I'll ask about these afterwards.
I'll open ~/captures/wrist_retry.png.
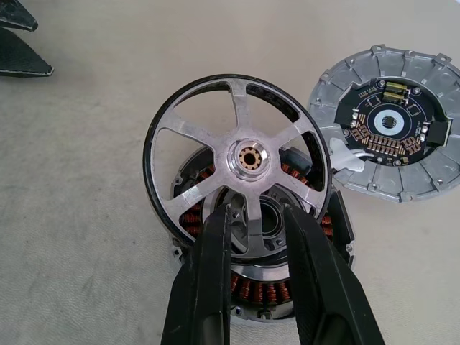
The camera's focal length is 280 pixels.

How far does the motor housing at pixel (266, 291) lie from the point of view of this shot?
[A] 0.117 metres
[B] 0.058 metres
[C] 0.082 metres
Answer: [A] 0.117 metres
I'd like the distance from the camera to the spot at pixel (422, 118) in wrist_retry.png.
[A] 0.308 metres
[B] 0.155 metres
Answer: [B] 0.155 metres
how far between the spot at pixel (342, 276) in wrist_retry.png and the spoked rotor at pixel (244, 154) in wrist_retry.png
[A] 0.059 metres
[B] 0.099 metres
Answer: [A] 0.059 metres
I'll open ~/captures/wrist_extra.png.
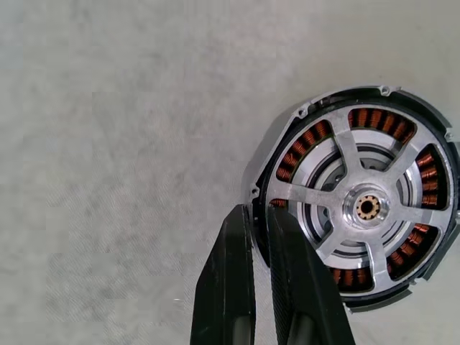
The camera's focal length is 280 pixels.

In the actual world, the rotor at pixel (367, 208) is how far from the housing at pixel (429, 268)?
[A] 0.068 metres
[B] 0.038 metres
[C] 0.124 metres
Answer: [B] 0.038 metres
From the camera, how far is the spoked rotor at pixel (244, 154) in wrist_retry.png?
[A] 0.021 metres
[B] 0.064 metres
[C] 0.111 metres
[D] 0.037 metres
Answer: [C] 0.111 metres
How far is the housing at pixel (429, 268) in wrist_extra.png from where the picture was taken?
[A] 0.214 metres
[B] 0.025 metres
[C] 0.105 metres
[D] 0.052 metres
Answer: [C] 0.105 metres
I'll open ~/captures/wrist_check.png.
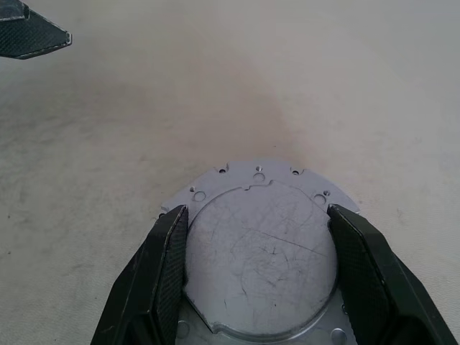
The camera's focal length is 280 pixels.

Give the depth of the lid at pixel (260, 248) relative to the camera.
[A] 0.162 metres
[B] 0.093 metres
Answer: [B] 0.093 metres
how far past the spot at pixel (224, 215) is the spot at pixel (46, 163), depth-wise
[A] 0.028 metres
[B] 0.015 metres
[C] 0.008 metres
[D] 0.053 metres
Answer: [D] 0.053 metres
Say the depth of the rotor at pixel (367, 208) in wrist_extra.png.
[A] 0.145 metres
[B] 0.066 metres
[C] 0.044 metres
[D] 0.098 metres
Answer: [D] 0.098 metres
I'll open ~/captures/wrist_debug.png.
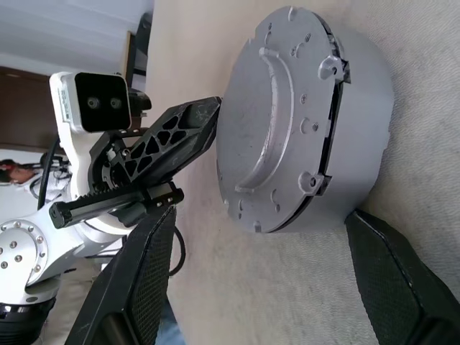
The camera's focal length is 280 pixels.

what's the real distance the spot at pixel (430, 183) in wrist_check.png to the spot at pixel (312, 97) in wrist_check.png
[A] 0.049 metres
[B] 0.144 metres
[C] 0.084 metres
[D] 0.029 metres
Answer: [C] 0.084 metres
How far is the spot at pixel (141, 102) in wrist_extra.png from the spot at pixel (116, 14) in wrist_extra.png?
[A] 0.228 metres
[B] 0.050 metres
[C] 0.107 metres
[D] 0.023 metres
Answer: [B] 0.050 metres
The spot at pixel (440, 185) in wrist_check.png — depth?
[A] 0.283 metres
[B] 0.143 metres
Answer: [B] 0.143 metres
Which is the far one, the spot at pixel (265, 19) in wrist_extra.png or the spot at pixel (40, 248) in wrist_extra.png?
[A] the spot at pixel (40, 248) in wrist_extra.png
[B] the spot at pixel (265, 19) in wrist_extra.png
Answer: [B] the spot at pixel (265, 19) in wrist_extra.png
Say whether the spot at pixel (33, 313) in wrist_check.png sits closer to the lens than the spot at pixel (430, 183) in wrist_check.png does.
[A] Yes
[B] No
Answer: [A] Yes
